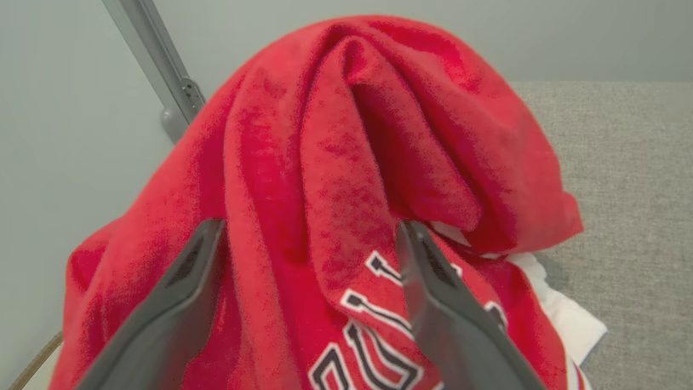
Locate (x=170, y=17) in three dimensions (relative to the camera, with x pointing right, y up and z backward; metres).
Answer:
(-0.291, 0.296, -0.667)

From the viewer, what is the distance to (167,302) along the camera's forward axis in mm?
74

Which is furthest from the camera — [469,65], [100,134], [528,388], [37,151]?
[100,134]

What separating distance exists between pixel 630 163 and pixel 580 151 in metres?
0.03

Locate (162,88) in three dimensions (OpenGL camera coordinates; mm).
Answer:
(-289, 167, -628)

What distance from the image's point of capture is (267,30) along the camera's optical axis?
63.1 centimetres

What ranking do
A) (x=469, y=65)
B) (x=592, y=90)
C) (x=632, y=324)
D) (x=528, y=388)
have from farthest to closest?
(x=592, y=90) → (x=632, y=324) → (x=469, y=65) → (x=528, y=388)

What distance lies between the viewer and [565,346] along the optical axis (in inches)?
6.41

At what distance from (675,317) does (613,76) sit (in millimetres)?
444

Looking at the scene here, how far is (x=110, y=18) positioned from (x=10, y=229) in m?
0.31

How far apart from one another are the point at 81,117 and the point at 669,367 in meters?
0.60

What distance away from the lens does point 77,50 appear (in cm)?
49.8

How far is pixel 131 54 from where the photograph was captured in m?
0.57

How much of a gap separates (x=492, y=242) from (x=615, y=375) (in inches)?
3.20

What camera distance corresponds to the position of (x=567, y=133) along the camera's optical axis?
0.895ft

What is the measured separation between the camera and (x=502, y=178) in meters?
0.12

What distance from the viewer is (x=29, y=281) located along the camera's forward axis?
1.475ft

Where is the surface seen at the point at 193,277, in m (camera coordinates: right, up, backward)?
(-0.031, -0.017, -0.081)

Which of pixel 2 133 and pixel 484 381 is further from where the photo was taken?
pixel 2 133

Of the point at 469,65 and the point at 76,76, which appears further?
the point at 76,76

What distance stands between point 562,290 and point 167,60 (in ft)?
2.21

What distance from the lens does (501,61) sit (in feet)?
1.83

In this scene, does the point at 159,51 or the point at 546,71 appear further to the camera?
the point at 159,51
